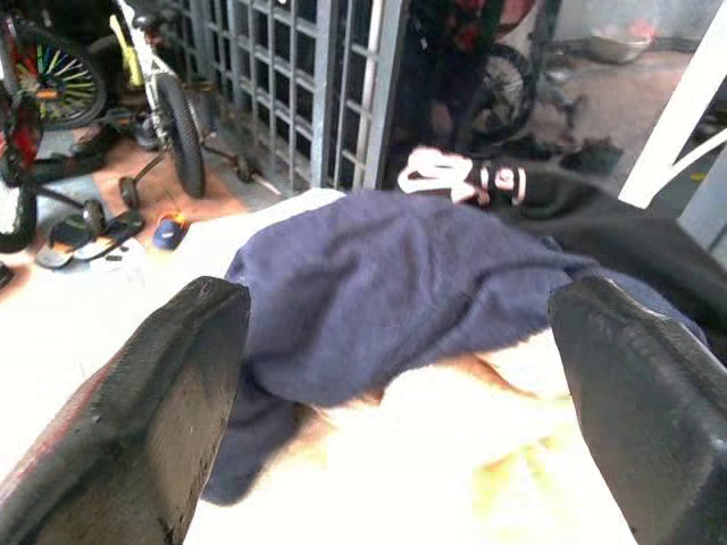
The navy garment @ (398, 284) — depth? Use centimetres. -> It's roughly 15.9 centimetres from the lens.
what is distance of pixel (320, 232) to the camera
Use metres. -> Approximately 0.183 metres.
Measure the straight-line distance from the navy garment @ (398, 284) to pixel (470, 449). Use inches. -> They're about 2.4 inches apart.
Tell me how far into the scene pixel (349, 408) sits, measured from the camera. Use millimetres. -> Approximately 173 millimetres.
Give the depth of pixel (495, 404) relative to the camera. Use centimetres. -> 14.7 centimetres.
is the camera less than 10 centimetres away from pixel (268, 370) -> No.
